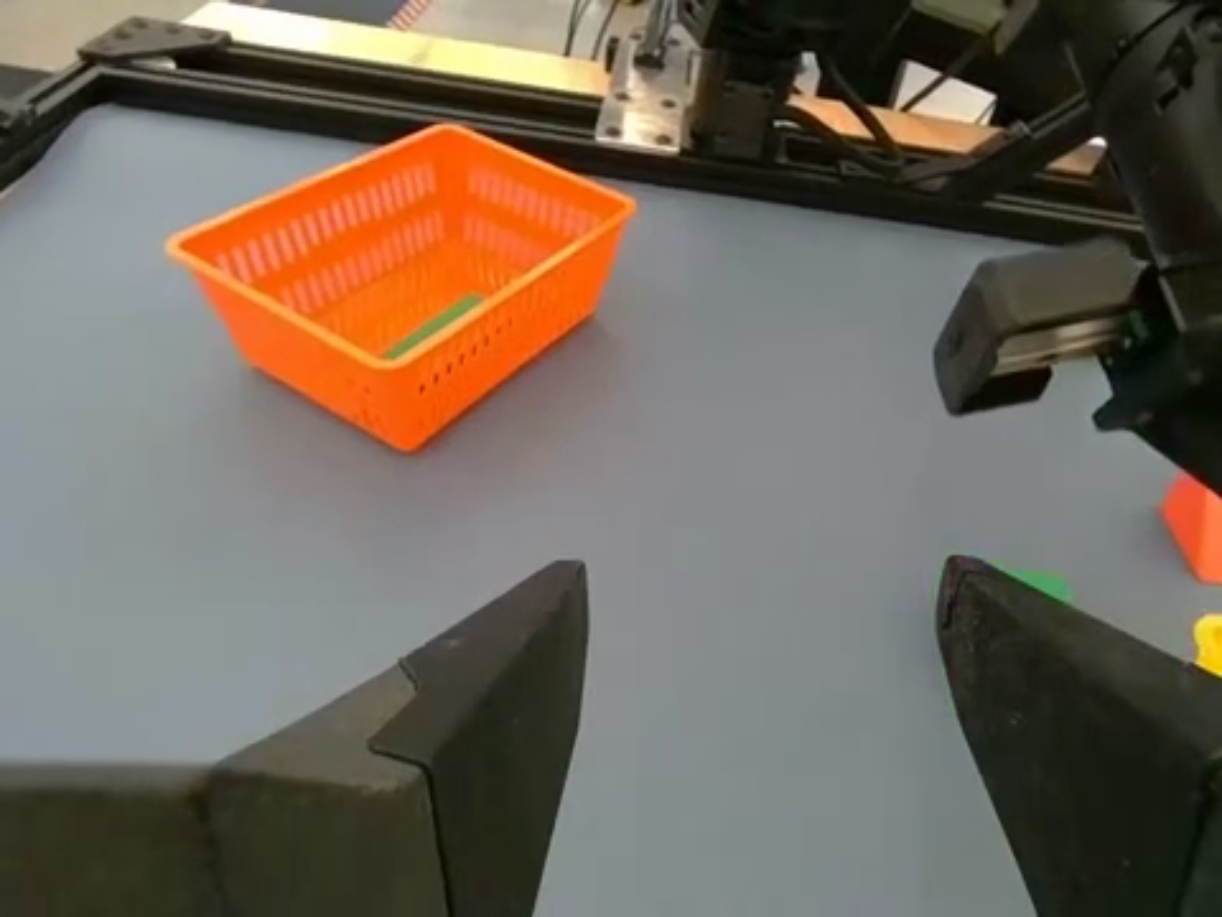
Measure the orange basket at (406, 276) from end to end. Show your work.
Real size: about 15.1 cm
Edge pixels: (260, 370), (539, 161)
Size in the image = sqrt((539 - 260)^2 + (370 - 161)^2) = 349 px
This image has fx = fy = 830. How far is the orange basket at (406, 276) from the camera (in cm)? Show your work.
Distance from the camera = focal length * real size / size in the image = 830 * 15.1 / 349 = 35.9 cm
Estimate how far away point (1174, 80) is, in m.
0.201
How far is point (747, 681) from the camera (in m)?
0.270
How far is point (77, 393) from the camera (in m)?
0.316
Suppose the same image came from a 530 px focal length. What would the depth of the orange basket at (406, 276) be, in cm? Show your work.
Distance from the camera = focal length * real size / size in the image = 530 * 15.1 / 349 = 22.9 cm
